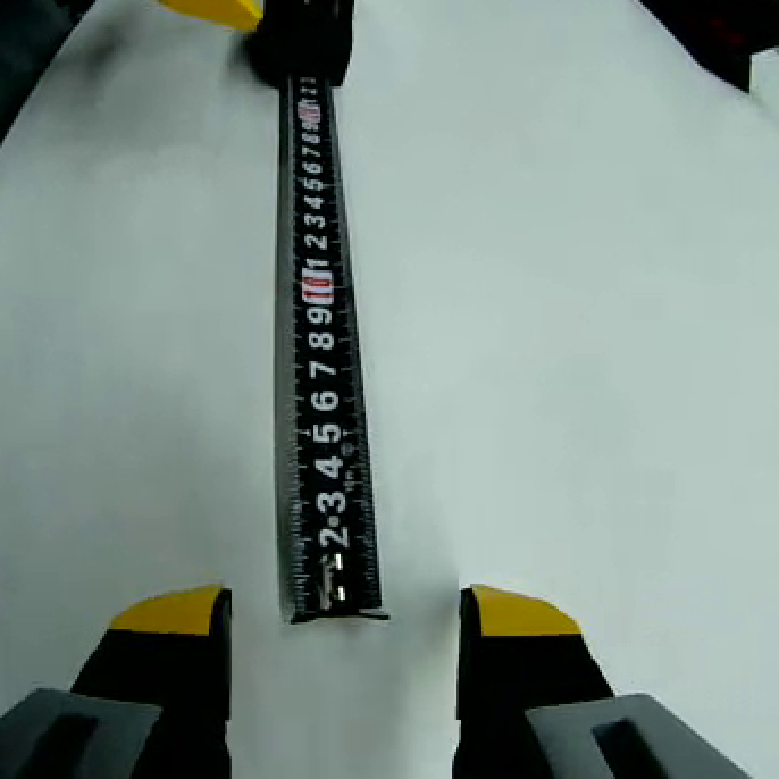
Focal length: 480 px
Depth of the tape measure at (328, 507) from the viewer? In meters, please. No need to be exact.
about 0.13 m
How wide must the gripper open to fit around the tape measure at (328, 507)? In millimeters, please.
about 25 mm
